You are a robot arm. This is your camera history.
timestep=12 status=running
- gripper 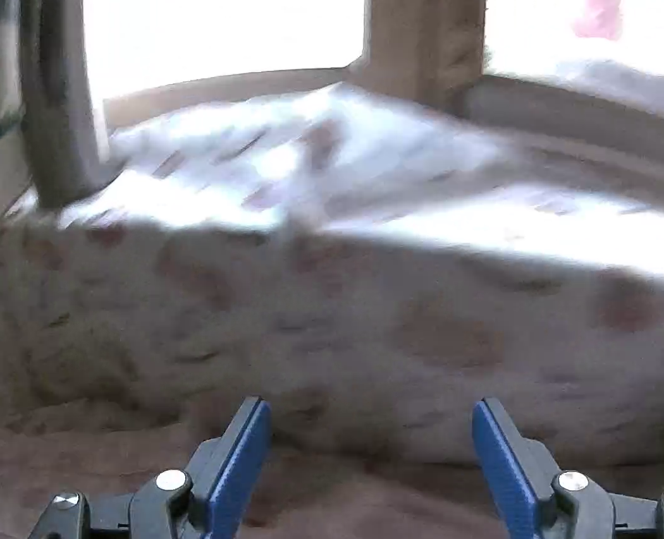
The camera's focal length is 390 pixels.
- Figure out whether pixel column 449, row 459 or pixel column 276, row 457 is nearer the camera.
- pixel column 449, row 459
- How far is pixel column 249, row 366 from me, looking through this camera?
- approximately 18.6 cm
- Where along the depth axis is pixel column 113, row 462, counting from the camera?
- approximately 20.7 cm
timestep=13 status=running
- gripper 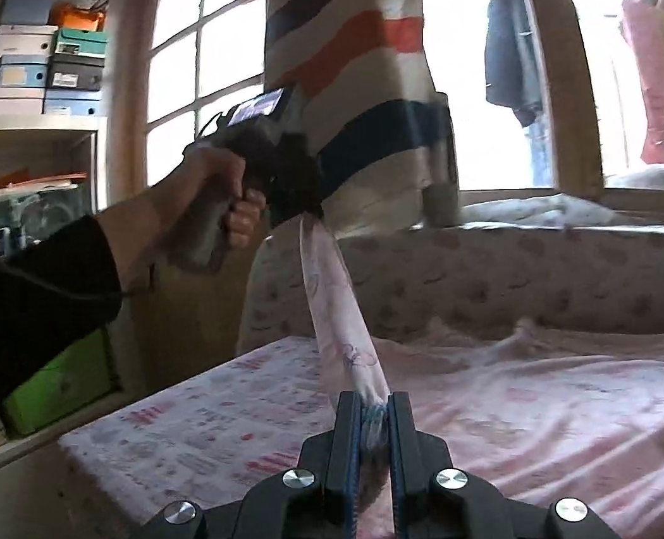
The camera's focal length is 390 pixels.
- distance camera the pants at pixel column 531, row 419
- approximately 24.5 cm
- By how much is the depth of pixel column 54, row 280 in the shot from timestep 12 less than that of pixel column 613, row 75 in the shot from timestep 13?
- 68.5 cm
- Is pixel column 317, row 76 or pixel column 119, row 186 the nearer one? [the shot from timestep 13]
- pixel column 317, row 76
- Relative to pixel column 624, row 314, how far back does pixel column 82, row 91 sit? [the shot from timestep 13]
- approximately 54.6 cm
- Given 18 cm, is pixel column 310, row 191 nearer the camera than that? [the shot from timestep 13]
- no
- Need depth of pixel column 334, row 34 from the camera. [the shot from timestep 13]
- approximately 45.2 cm
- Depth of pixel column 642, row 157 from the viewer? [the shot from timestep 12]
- approximately 21.1 cm
